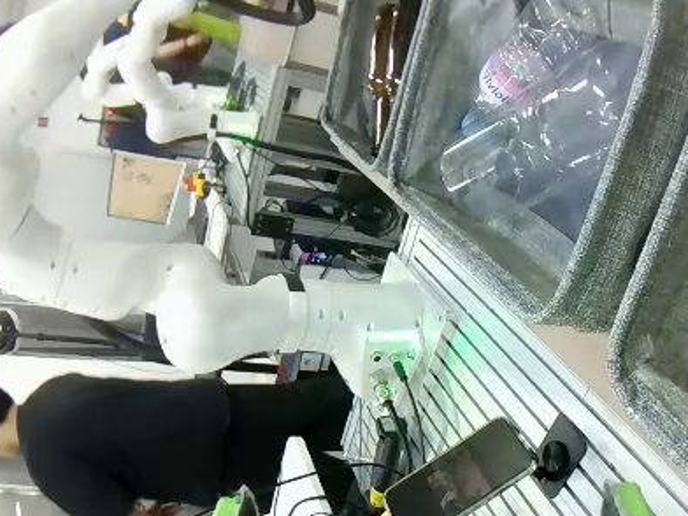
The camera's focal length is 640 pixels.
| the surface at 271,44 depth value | 2.47 m. |
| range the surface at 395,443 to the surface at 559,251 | 0.60 m. |
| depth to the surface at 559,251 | 0.48 m. |
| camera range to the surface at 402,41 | 0.74 m. |
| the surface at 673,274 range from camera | 0.30 m. |
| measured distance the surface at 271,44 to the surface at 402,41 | 1.87 m. |
